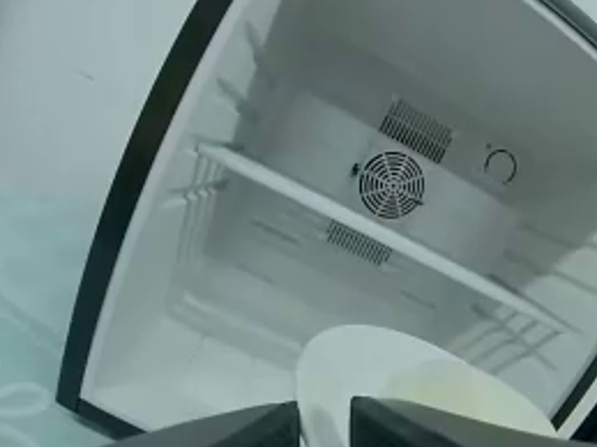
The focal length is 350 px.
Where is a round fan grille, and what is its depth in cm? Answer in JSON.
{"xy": [393, 185], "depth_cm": 41.0}
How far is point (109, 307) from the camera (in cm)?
20.7
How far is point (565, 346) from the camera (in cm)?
27.4
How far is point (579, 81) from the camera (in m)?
0.233
